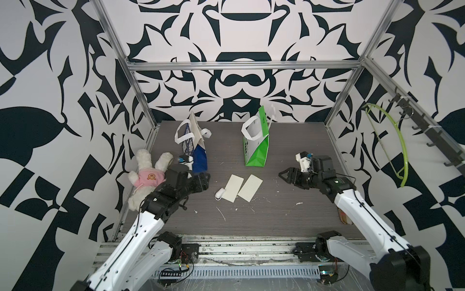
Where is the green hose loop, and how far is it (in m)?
(398, 175), 0.712 m
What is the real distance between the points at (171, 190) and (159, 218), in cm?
8.7
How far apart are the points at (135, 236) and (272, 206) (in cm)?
61.2
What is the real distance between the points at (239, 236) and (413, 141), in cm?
77.7
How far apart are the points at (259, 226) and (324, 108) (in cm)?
84.0
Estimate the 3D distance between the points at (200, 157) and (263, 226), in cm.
44.2
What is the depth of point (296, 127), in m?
1.251
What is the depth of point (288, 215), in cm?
85.4
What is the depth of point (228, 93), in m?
1.106
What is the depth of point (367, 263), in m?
0.478
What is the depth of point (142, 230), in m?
0.465
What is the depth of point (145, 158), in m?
0.932
